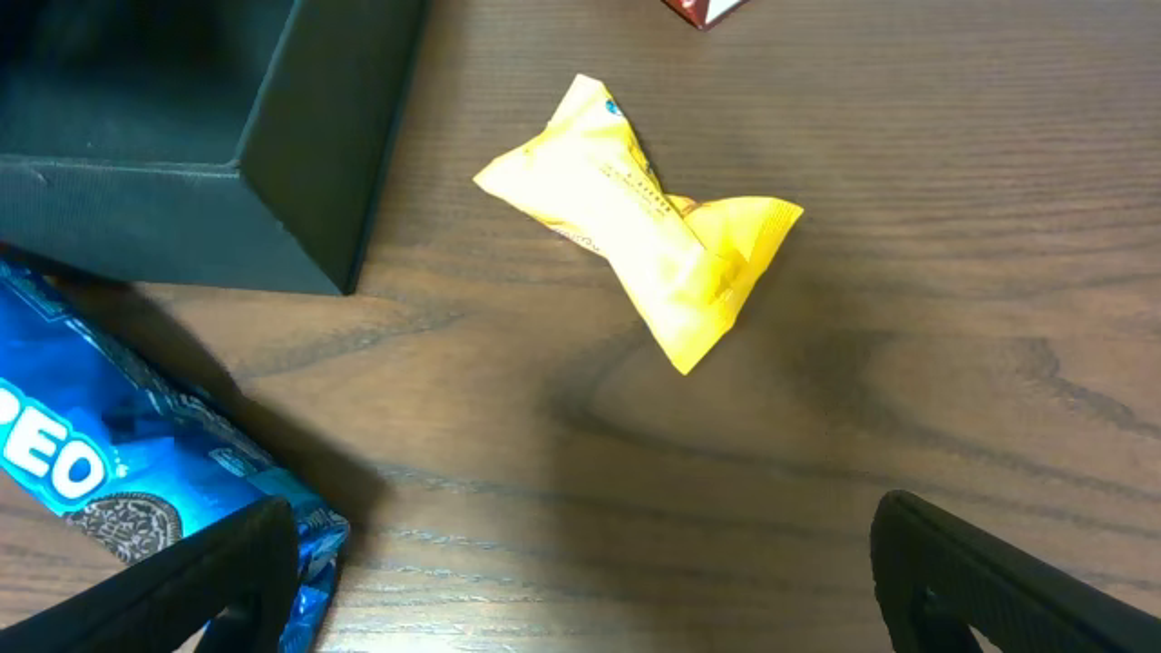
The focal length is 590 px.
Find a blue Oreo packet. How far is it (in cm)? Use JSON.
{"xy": [131, 459], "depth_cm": 16.4}
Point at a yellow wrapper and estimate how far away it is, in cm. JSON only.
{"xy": [686, 251], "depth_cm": 18.6}
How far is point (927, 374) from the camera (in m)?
0.209
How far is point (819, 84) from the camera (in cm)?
26.2
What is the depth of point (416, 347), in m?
0.217
